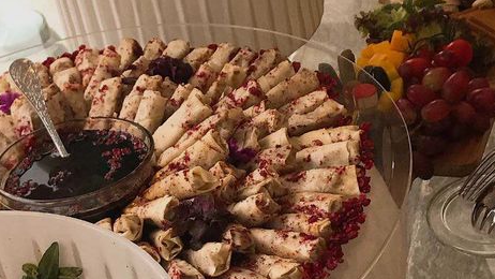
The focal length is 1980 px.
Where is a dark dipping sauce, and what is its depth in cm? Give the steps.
Pixel: (77, 166)
Edges: (4, 185), (145, 147)
Apparent span = sqrt((145 - 4)^2 + (185 - 147)^2) = 146 px
Physical span ≈ 11.8 cm
Distance from the camera = focal length * physical span / apparent span = 1980 * 11.8 / 146 = 160.0 cm
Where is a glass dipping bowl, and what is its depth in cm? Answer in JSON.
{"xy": [75, 202], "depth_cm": 157.0}
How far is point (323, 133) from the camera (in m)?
1.629
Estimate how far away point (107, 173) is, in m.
1.596
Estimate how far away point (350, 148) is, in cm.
160.6
